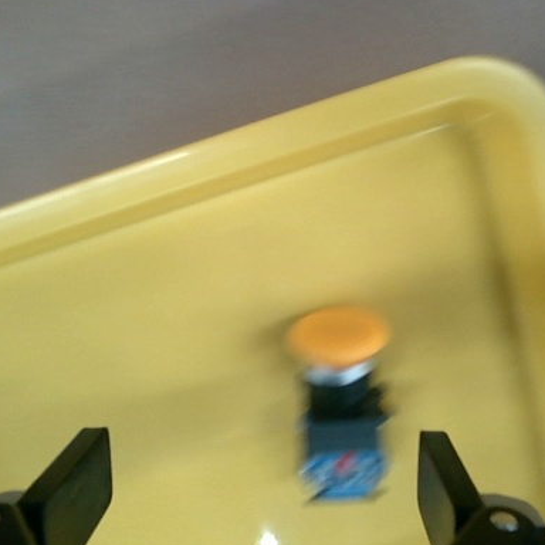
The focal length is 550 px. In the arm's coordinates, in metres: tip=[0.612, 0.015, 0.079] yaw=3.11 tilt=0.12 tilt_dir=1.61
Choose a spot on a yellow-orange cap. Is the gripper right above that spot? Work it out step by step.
Yellow-orange cap: at (337, 337)
Spot straight below the gripper: (279, 338)
Offset right in the picture: about 0.025 m
Offset up in the picture: about 0.010 m
Picture right, in the arm's axes = (cos(yaw), sin(yaw)) = (cos(3.11), sin(3.11)) = (-1.000, 0.032)
Picture up, in the arm's axes = (-sin(yaw), cos(yaw)) = (-0.032, -1.000)
Move = offset right * picture right + offset up * picture up = 0.025 * (-1.000, 0.032) + 0.010 * (-0.032, -1.000) = (-0.025, -0.009) m
Target = tip + move = (0.612, 0.015) + (-0.025, -0.009) = (0.587, 0.006) m
Length of the move = sqrt((-0.025)^2 + (-0.009)^2) = 0.027 m
Lined up (within 0.02 m)? 0.027 >= 0.02, so no
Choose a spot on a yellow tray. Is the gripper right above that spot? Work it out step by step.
Yellow tray: at (125, 301)
Spot straight below the gripper: (279, 338)
Offset right in the picture: about -0.066 m
Offset up in the picture: about 0.019 m
Picture right, in the arm's axes = (cos(yaw), sin(yaw)) = (cos(3.11), sin(3.11)) = (-1.000, 0.032)
Picture up, in the arm's axes = (-sin(yaw), cos(yaw)) = (-0.032, -1.000)
Move = offset right * picture right + offset up * picture up = -0.066 * (-1.000, 0.032) + 0.019 * (-0.032, -1.000) = (0.065, -0.021) m
Target = tip + move = (0.612, 0.015) + (0.065, -0.021) = (0.677, -0.006) m
Length of the move = sqrt(0.065^2 + (-0.021)^2) = 0.068 m
Lined up (within 0.02 m)? 0.068 >= 0.02, so no
